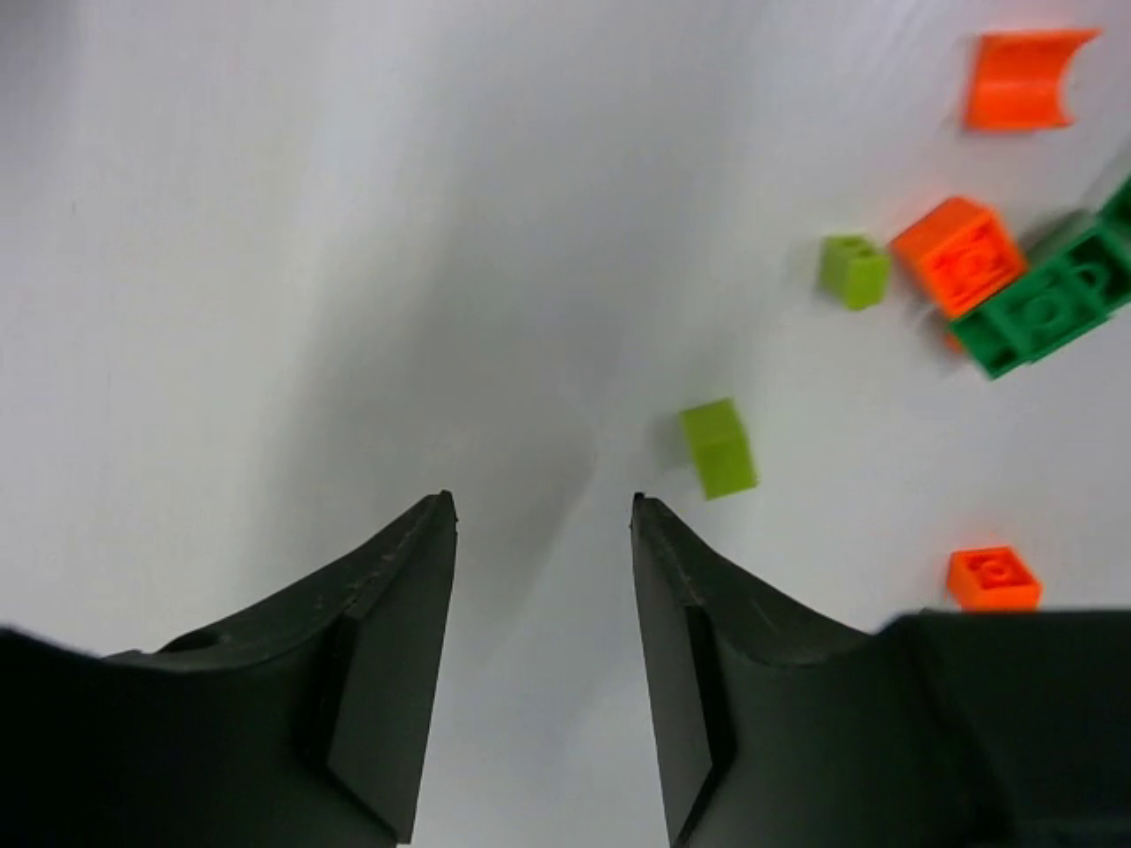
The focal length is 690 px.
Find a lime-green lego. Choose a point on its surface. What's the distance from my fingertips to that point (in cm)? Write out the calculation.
Where the fingertips would meet: pixel (540, 511), depth: about 14.9 cm
Lime-green lego: pixel (713, 428), depth: about 15.9 cm
Ahead = object depth - fingertip depth = 15.9 - 14.9 = 1.0 cm
Right of the fingertips: about 3.9 cm
Down from the fingertips: about -1.8 cm
Total distance = sqrt(ahead^2 + right^2 + down^2) = sqrt(1.0^2 + 3.9^2 + (-1.8)^2) = 4.4 cm
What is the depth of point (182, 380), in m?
0.159
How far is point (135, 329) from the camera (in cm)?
15.2
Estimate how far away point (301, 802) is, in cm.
6.9
